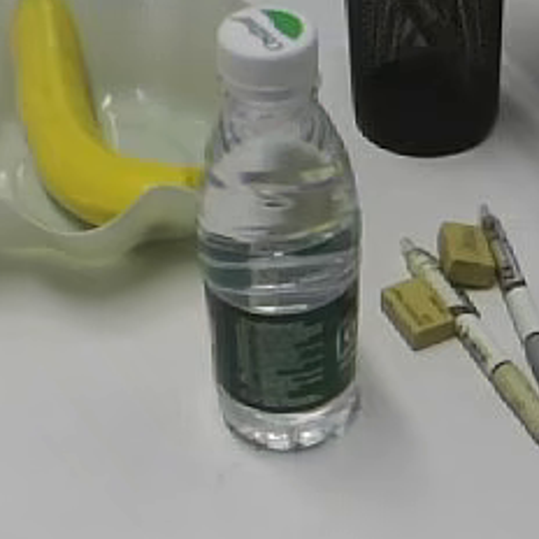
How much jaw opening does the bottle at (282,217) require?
55 mm
